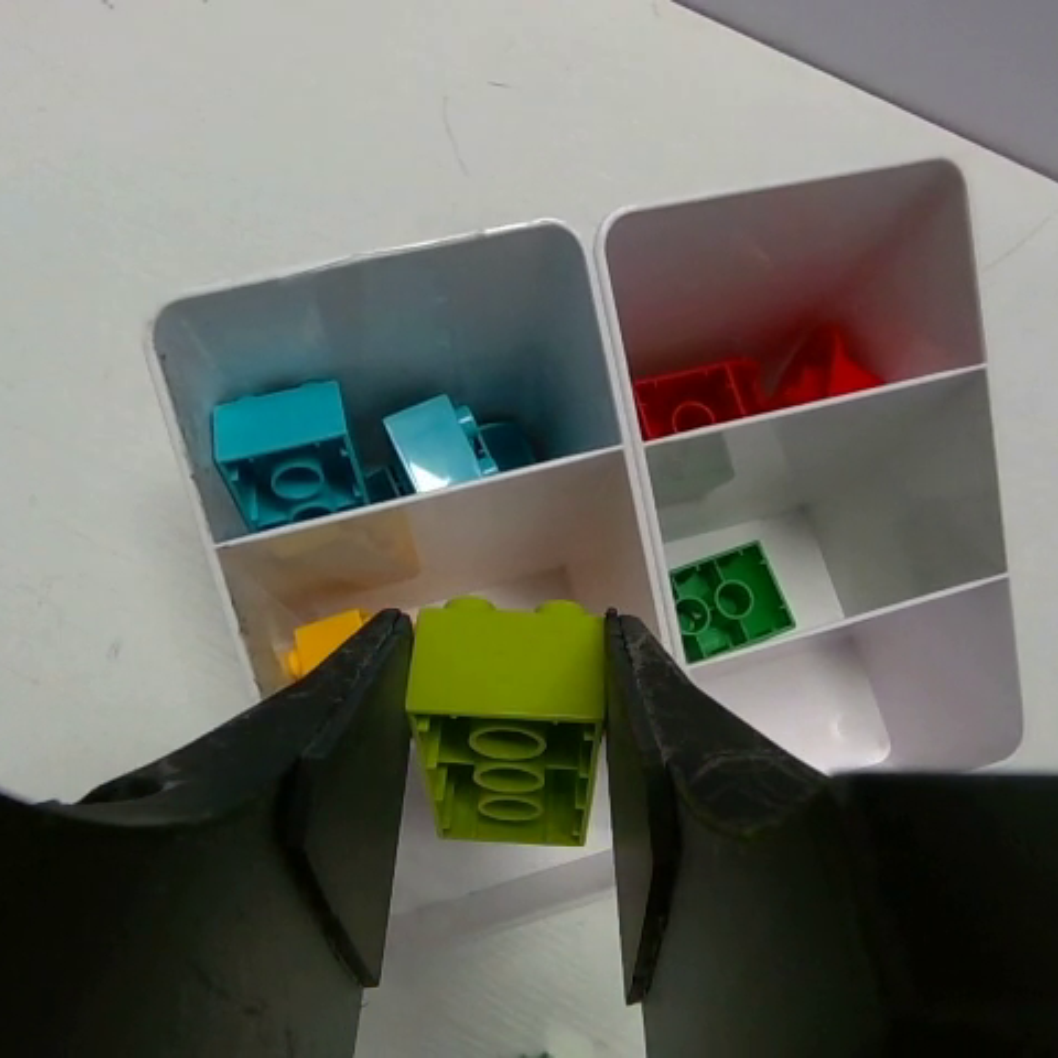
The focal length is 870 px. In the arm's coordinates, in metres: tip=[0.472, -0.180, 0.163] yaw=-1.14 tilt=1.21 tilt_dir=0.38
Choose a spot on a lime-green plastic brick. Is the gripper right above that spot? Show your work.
Lime-green plastic brick: pixel (505, 704)
Where the gripper would land: (510, 634)
Offset right in the picture ~ -0.001 m
Offset up in the picture ~ -0.013 m
Picture right, in the arm's axes = (cos(yaw), sin(yaw)) = (cos(-1.14), sin(-1.14)) = (0.418, -0.909)
Picture up, in the arm's axes = (-sin(yaw), cos(yaw)) = (0.909, 0.418)
Move = offset right * picture right + offset up * picture up = -0.001 * (0.418, -0.909) + (-0.013) * (0.909, 0.418) = (-0.012, -0.005) m
Goal = tip + move = (0.472, -0.180) + (-0.012, -0.005) = (0.460, -0.185) m
Distance to move = sqrt((-0.012)**2 + (-0.005)**2) = 0.013 m
Lined up (within 0.02 m)? 0.013 < 0.02, so yes
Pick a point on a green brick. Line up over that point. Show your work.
Green brick: pixel (730, 607)
Where the gripper would land: (510, 634)
Offset right in the picture ~ 0.086 m
Offset up in the picture ~ 0.040 m
Picture right, in the arm's axes = (cos(yaw), sin(yaw)) = (cos(-1.14), sin(-1.14)) = (0.418, -0.909)
Picture up, in the arm's axes = (-sin(yaw), cos(yaw)) = (0.909, 0.418)
Move = offset right * picture right + offset up * picture up = 0.086 * (0.418, -0.909) + 0.040 * (0.909, 0.418) = (0.072, -0.061) m
Goal = tip + move = (0.472, -0.180) + (0.072, -0.061) = (0.544, -0.241) m
Distance to move = sqrt(0.072**2 + (-0.061)**2) = 0.094 m
Lined up before moving (within 0.02 m)? 0.094 >= 0.02, so no
